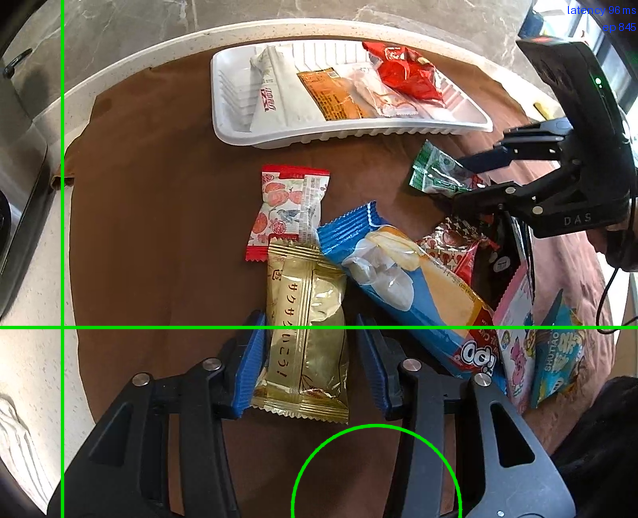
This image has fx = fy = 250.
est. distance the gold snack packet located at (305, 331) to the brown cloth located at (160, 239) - 10.4 cm
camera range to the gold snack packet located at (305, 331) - 11.0 cm
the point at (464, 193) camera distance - 14.5 cm
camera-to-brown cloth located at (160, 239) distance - 13.3 cm
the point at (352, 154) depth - 17.4 cm
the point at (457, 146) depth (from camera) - 20.2 cm
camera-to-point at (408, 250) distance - 11.4 cm
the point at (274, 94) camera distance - 15.7 cm
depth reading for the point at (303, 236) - 13.5 cm
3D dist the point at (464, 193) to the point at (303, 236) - 11.5 cm
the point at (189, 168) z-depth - 15.5 cm
